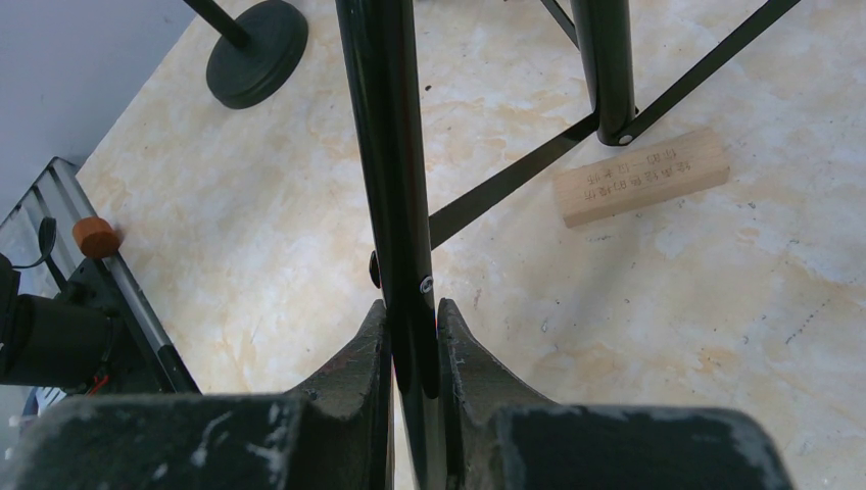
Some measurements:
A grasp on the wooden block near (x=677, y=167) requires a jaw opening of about 26 millimeters.
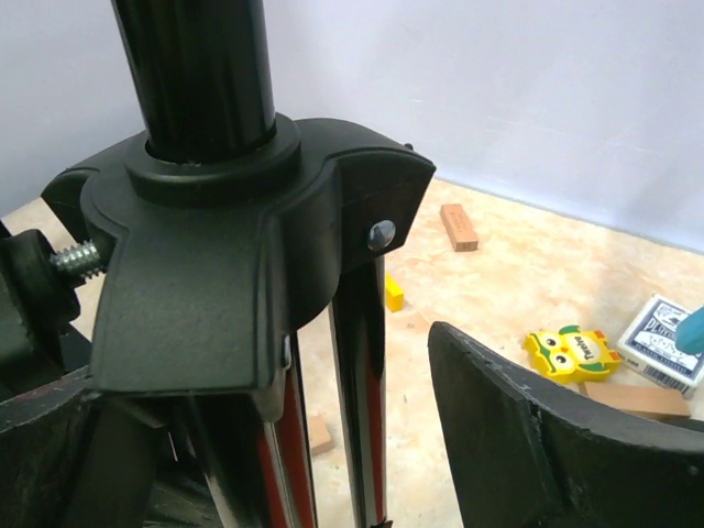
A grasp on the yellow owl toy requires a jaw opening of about 74 millimeters.
